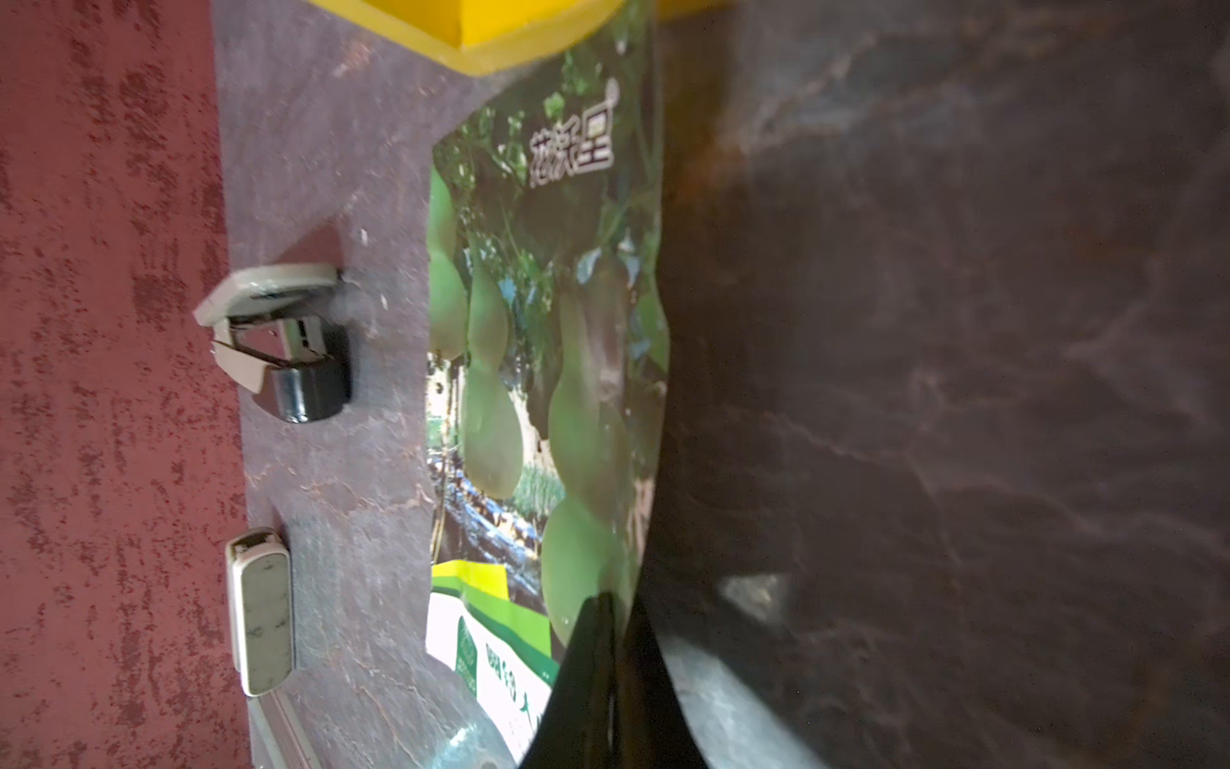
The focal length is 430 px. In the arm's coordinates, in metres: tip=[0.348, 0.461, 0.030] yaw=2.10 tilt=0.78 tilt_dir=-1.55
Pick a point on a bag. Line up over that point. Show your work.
Bag: pixel (553, 372)
Spot straight below the gripper: (642, 595)
Offset right in the picture ≈ -0.020 m
Offset up in the picture ≈ 0.050 m
Picture right, in the arm's axes = (cos(yaw), sin(yaw)) = (cos(2.10), sin(2.10)) = (-0.505, 0.863)
Picture up, in the arm's axes = (-sin(yaw), cos(yaw)) = (-0.863, -0.505)
Move = offset right × picture right + offset up × picture up = -0.020 × (-0.505, 0.863) + 0.050 × (-0.863, -0.505) = (-0.033, -0.043) m
New position = tip + move = (0.348, 0.461) + (-0.033, -0.043) = (0.315, 0.418) m
Length of the move = √((-0.033)² + (-0.043)²) = 0.054 m
Lined up to begin with (within 0.02 m)? 0.054 ≥ 0.02, so no
